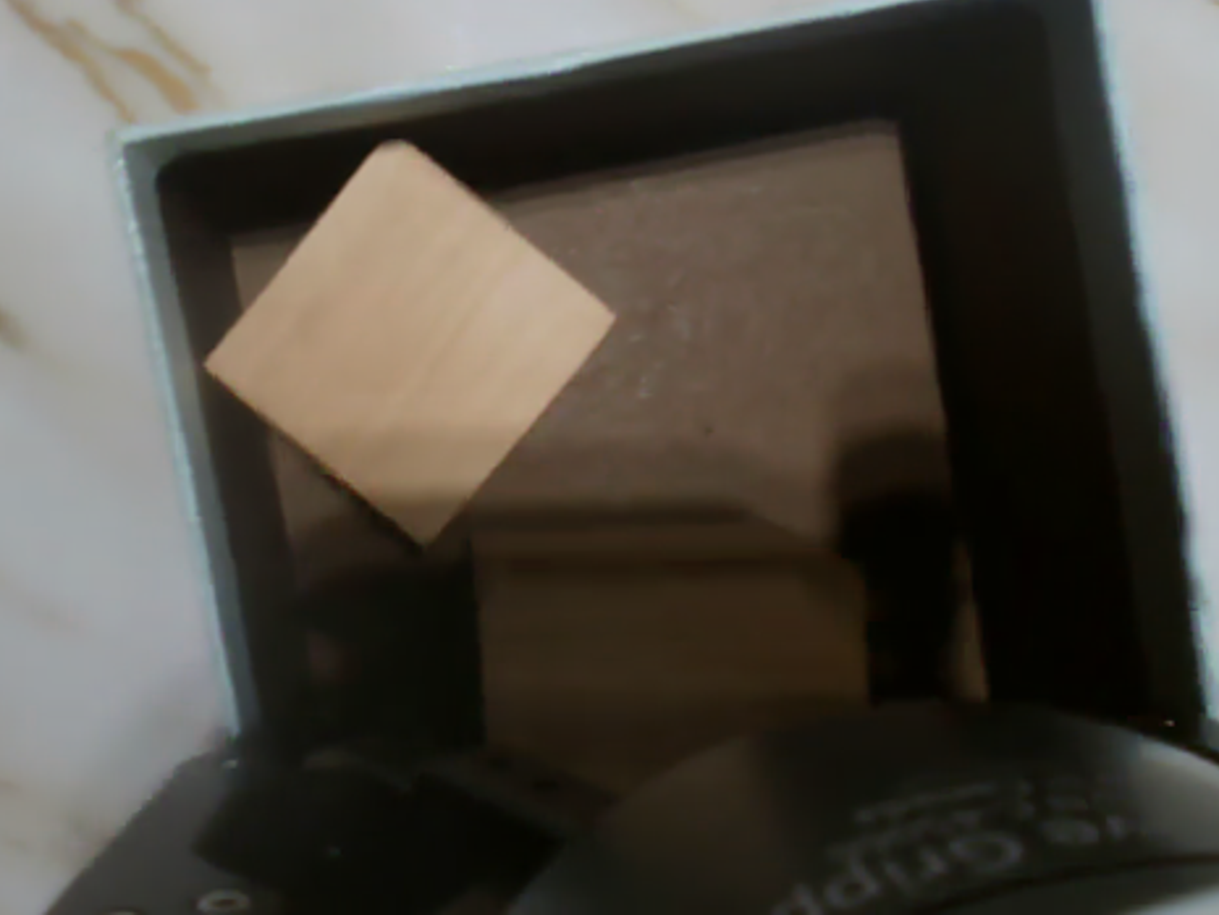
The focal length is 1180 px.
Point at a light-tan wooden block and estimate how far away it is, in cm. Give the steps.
Pixel: (405, 350)
Edge pixels: (317, 457), (504, 224)
Apparent span = √((504 - 317)² + (457 - 224)²) = 299 px
Physical span ≈ 4.9 cm
Distance from the camera = focal length × physical span / apparent span = 1180 × 4.9 / 299 = 19.3 cm
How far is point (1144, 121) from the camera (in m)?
0.244
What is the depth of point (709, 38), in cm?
17.1
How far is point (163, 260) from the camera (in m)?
0.182
